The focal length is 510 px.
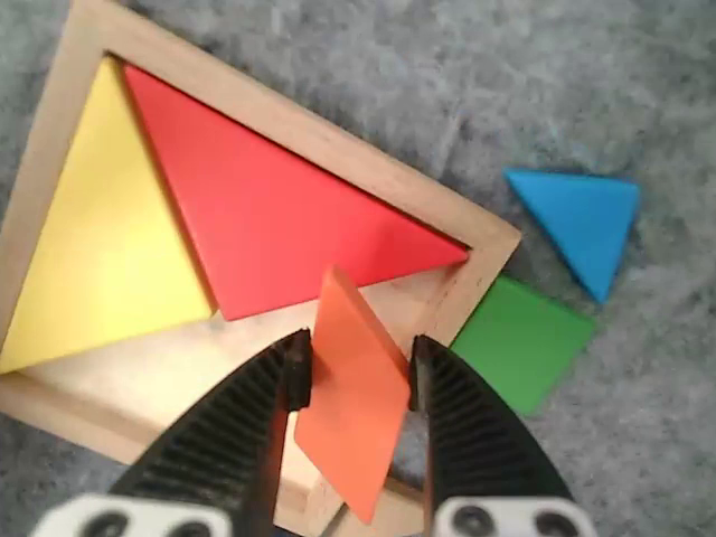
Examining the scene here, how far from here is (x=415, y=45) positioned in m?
0.128

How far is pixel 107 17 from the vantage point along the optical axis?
0.382 ft

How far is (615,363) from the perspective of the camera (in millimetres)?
158

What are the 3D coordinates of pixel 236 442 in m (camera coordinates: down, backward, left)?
(0.031, -0.089, 0.020)

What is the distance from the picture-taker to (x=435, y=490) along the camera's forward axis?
0.262 feet

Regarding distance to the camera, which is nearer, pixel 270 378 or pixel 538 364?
pixel 270 378

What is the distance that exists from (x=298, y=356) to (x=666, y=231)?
4.26 inches

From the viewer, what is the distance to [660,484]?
0.174m

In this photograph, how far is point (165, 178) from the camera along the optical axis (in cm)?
13.2

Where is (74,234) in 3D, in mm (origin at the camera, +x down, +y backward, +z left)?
(-8, -137, 75)

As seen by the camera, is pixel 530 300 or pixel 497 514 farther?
pixel 530 300

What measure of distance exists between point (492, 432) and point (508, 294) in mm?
57

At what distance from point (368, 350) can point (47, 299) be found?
0.308 ft

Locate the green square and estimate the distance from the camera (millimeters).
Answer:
[524, 340], 147 millimeters

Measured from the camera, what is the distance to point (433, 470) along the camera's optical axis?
8.4cm

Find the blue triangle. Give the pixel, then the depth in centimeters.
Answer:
(576,218), 13.3 centimeters

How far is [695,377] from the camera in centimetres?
15.9

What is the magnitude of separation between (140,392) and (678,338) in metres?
0.168

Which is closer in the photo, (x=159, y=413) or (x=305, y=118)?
(x=305, y=118)
